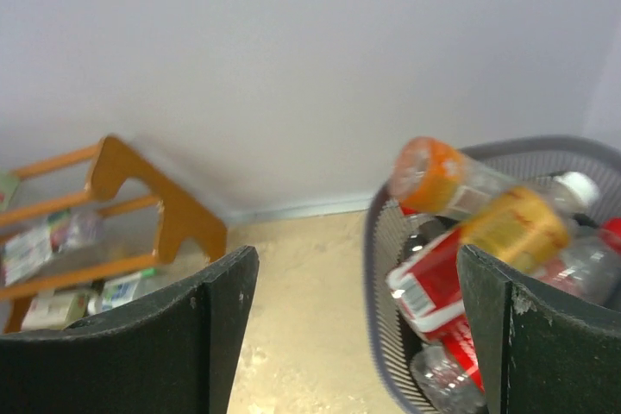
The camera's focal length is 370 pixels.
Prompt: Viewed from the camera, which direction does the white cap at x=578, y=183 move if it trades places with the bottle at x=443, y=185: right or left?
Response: left

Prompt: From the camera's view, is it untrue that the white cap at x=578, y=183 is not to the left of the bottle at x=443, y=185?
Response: no

